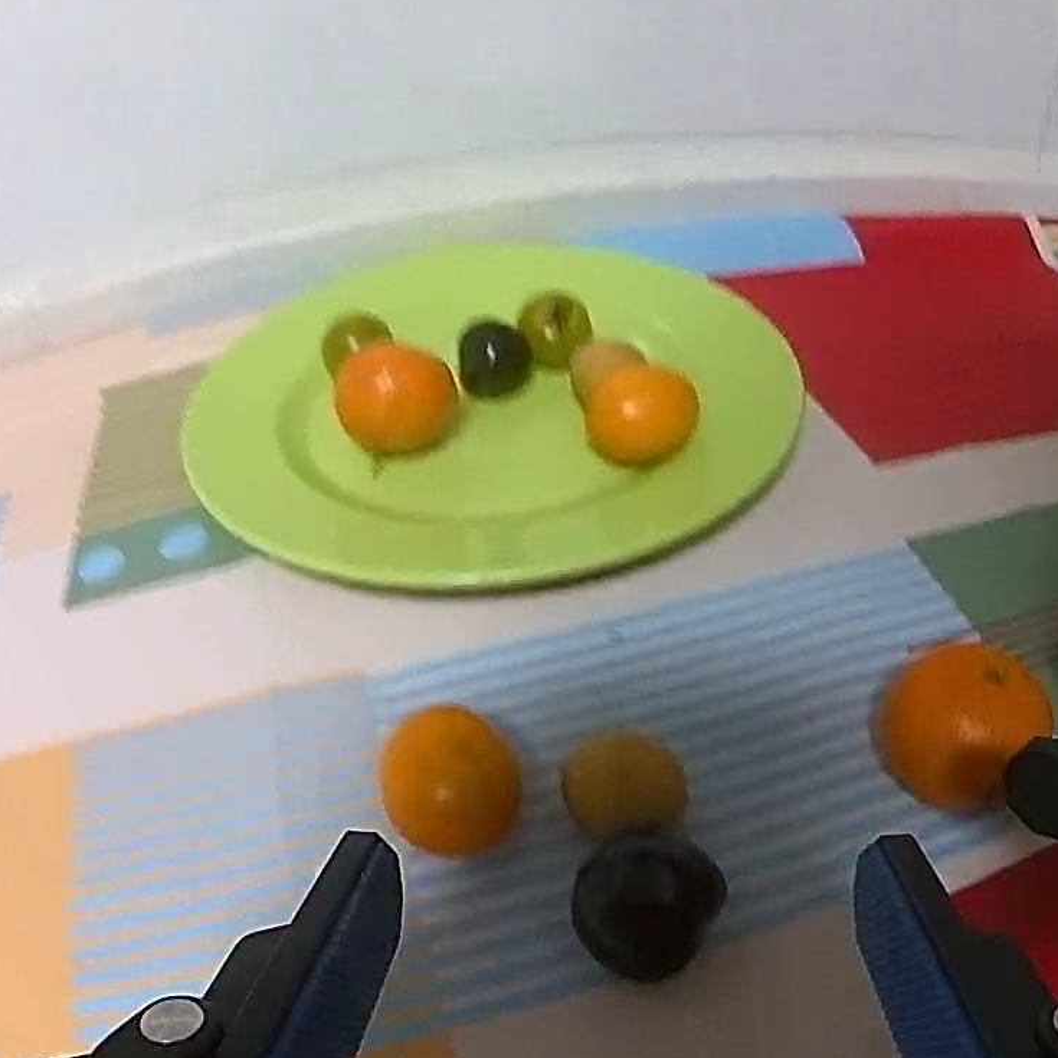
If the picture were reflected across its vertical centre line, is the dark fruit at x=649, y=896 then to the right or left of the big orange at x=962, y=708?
Right

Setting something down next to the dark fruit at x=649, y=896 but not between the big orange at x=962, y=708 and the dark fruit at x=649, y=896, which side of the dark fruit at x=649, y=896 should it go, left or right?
Left

